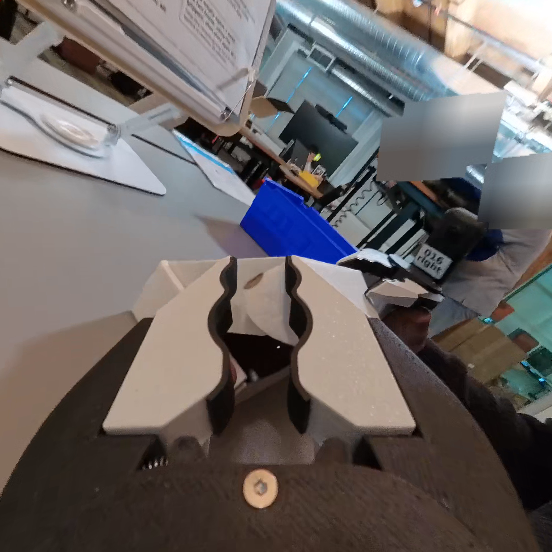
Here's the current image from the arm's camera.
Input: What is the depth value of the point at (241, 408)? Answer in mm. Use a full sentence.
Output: The distance between the lens and the point at (241, 408) is 223 millimetres.
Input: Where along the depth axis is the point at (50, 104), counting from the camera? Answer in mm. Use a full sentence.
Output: The distance from the camera to the point at (50, 104) is 400 millimetres.
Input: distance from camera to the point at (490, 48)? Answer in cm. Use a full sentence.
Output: The distance from the camera to the point at (490, 48) is 412.3 centimetres.
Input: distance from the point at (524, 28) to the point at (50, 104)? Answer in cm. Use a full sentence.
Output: Measured in 3D, the distance from the point at (524, 28) to the point at (50, 104) is 500.4 centimetres.
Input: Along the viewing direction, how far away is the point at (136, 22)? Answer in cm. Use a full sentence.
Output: The camera sees the point at (136, 22) at a depth of 26.7 centimetres.
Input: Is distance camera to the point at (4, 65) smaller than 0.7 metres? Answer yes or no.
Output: Yes.
